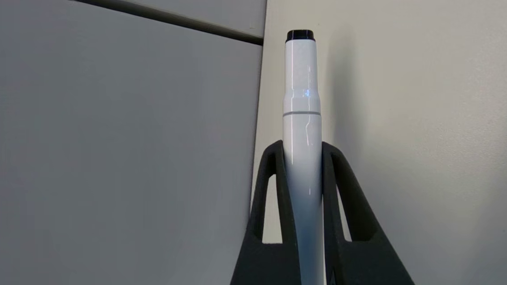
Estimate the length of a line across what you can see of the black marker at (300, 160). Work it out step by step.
Real span ≈ 1.4 cm
Opposite edges: (285, 161), (321, 160)
Span in pixels = √((321 - 285)² + (161 - 160)²) = 36 px
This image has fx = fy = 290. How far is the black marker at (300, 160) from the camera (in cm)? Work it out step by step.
Distance = focal length × real span / span in pixels = 290 × 1.4 / 36 = 11.3 cm
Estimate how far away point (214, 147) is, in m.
0.204
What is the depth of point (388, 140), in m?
0.153
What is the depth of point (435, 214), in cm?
14.1
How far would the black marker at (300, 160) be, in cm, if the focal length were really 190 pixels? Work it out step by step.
Distance = focal length × real span / span in pixels = 190 × 1.4 / 36 = 7.4 cm
